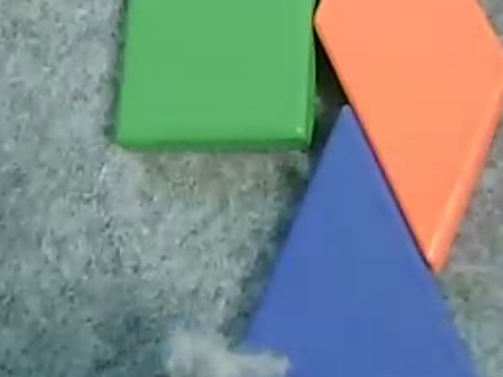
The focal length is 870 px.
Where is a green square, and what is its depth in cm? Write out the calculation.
Position in the image: (217, 76)
Edge pixels: (124, 49), (314, 49)
Size in pixels = 314 - 124 = 190 px
True size ≈ 3.6 cm
Distance = focal length × true size / size in pixels = 870 × 3.6 / 190 = 16.5 cm
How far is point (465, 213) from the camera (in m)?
0.14
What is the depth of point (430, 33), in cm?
14.4
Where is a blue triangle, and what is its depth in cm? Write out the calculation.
Position in the image: (355, 312)
Edge pixels: (291, 362), (438, 290)
Size in pixels = √((438 - 291)² + (362 - 290)²) = 164 px
True size ≈ 2.6 cm
Distance = focal length × true size / size in pixels = 870 × 2.6 / 164 = 13.8 cm
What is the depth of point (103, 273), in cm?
16.6
